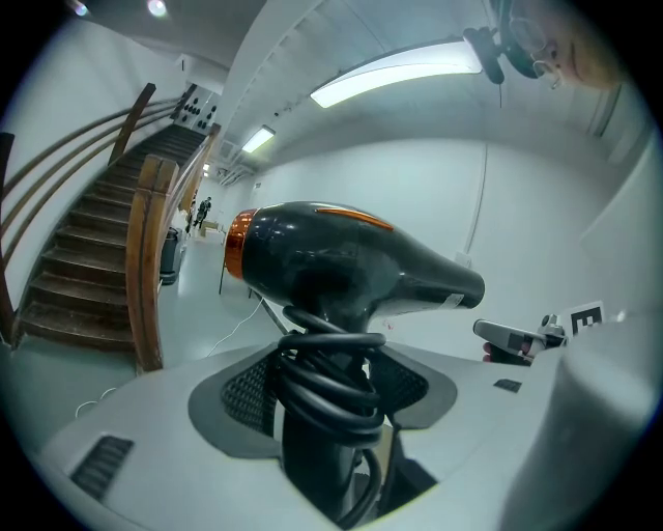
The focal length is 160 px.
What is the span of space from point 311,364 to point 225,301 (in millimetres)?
2251

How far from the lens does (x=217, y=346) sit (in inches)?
43.95

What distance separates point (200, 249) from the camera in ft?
10.417

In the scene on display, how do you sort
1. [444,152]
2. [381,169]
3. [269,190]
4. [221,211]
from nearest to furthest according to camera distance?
[444,152] → [381,169] → [269,190] → [221,211]

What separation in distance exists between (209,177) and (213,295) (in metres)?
4.284

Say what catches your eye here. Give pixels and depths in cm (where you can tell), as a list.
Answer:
- unreadable label (454, 302)
- hair dryer (341, 259): 9.9 cm

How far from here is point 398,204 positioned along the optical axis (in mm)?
1009

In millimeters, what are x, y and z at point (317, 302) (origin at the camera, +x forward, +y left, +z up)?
(101, 9, -24)

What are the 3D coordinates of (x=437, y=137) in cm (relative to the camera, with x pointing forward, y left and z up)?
(82.3, -78.9, 94.6)

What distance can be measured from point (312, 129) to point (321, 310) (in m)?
2.649

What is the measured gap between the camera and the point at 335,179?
1.490 meters

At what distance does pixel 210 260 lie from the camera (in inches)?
111.57

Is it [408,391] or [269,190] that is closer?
[408,391]

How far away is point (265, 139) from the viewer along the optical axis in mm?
1831

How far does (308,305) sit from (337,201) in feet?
4.805

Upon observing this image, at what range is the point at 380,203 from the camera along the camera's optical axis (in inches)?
43.51

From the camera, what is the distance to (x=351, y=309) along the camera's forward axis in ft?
0.337

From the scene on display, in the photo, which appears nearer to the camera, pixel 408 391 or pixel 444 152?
pixel 408 391
